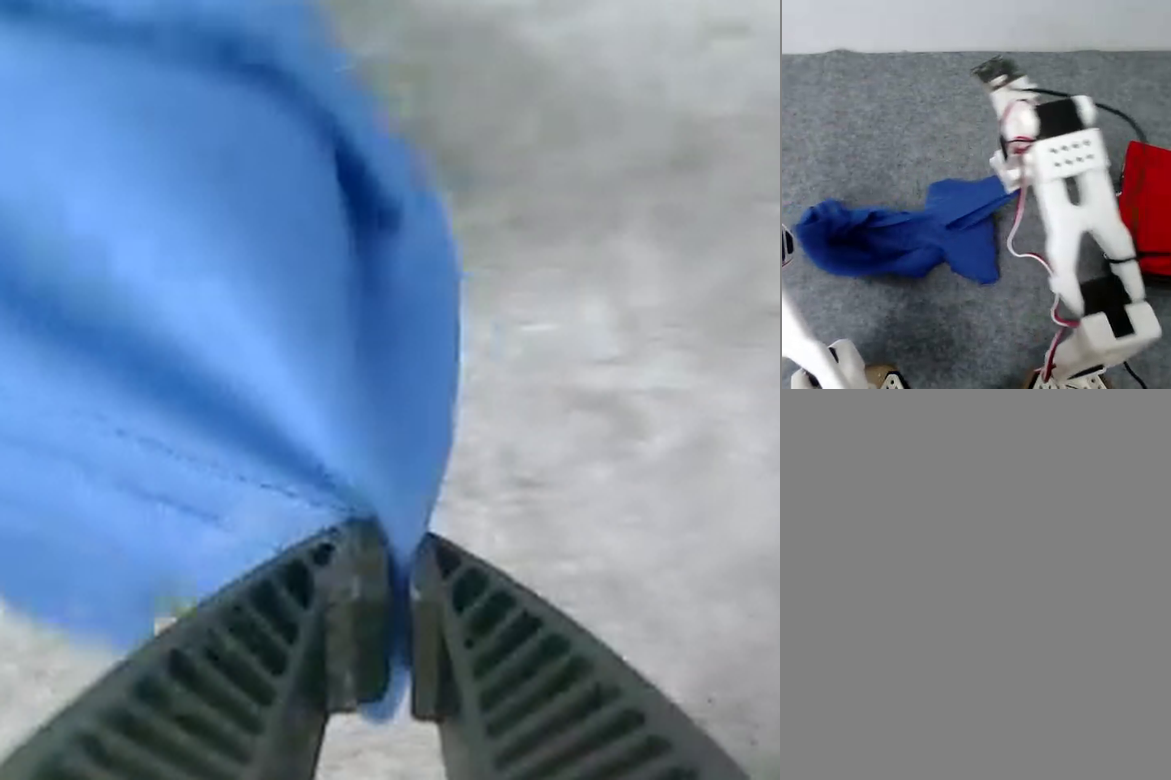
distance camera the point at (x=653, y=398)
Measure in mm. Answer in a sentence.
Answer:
The point at (x=653, y=398) lies at roughly 249 millimetres from the camera.
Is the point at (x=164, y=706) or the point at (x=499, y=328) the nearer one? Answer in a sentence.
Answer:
In this photo, of the point at (x=164, y=706) and the point at (x=499, y=328), the one closer to the camera is the point at (x=164, y=706).
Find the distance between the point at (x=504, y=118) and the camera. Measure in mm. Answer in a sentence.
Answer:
From the look of it, the point at (x=504, y=118) is 235 millimetres from the camera.
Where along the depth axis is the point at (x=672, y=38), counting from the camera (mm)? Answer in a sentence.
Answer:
The z-distance from the camera to the point at (x=672, y=38) is 230 millimetres.
